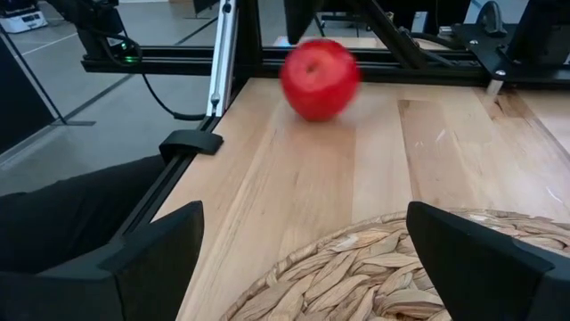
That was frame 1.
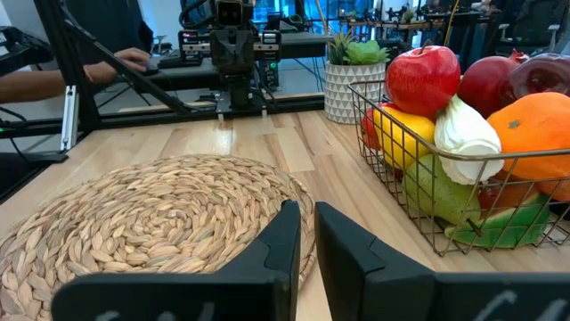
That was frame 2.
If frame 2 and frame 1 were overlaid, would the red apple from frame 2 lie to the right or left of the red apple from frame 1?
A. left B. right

B.

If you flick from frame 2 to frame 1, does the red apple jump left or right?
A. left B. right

A.

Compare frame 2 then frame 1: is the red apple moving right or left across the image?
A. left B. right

A.

